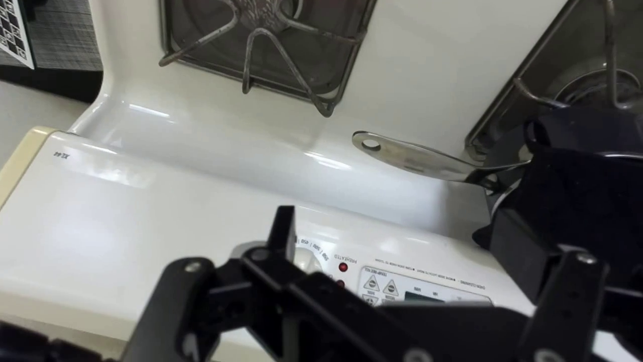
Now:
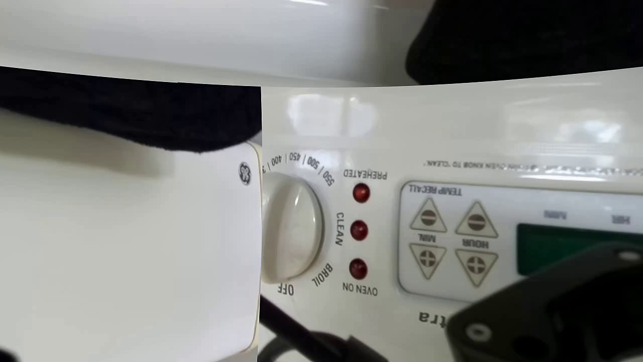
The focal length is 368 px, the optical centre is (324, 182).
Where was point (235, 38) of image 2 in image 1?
[379, 203]
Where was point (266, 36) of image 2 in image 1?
[393, 204]
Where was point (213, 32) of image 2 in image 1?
[369, 199]
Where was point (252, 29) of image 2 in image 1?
[387, 200]
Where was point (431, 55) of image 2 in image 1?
[490, 237]
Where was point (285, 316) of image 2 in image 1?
on the gripper
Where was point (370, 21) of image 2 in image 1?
[445, 205]
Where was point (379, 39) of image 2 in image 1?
[449, 214]
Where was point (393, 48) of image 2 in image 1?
[456, 220]
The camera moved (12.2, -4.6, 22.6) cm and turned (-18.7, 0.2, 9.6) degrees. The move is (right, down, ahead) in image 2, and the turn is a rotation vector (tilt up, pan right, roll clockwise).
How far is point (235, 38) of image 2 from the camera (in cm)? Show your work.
Same point in image 1: (379, 203)
Lens distortion: small
With the camera's turn undone = (379, 203) rotated by (18.7, -0.2, -9.6) degrees = (372, 71)
Shift in x = 372 - 235 = 137 px
Pixels from centre = 372 - 324 = 48 px
Depth = (focal length · move right - pixels from centre · move ahead) / shift = (368 · 12.2 - 48 · 22.6) / 137 = (4489.6 - 1084.8) / 137 = 3404.8 / 137 = 24.9 cm
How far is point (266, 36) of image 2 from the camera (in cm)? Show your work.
Same point in image 1: (393, 204)
Lens distortion: small
With the camera's turn undone = (393, 204) rotated by (18.7, -0.2, -9.6) degrees = (387, 70)
Shift in x = 387 - 266 = 121 px
Pixels from centre = 387 - 324 = 63 px
Depth = (focal length · move right - pixels from centre · move ahead) / shift = (368 · 12.2 - 63 · 22.6) / 121 = (4489.6 - 1423.8) / 121 = 3065.8 / 121 = 25.3 cm
